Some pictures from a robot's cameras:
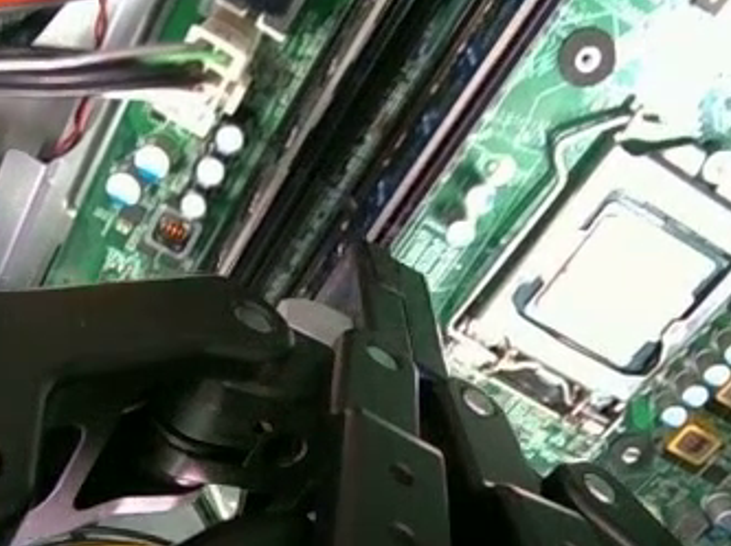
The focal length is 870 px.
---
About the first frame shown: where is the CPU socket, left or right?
Right.
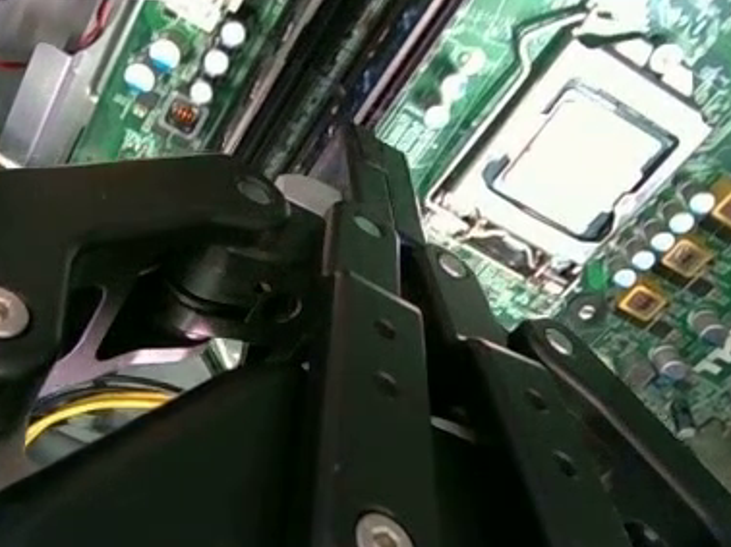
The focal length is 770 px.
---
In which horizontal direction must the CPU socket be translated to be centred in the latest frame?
Left.
